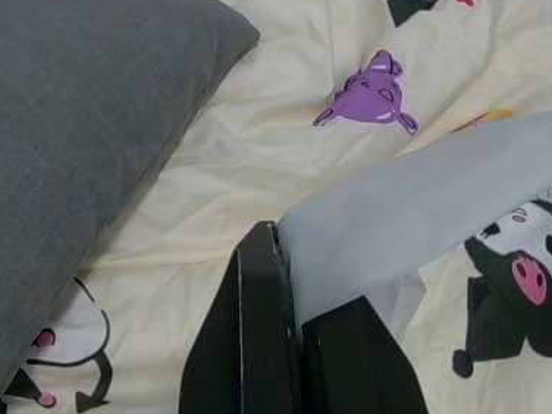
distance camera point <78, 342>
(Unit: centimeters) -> roughly 33.4 cm
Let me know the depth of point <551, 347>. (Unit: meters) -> roughly 0.456 m
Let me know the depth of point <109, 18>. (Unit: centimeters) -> roughly 35.5 cm
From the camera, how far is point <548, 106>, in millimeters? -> roughly 595 mm
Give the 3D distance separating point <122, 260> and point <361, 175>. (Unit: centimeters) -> roughly 30.5 cm
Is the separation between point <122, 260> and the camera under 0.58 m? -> yes
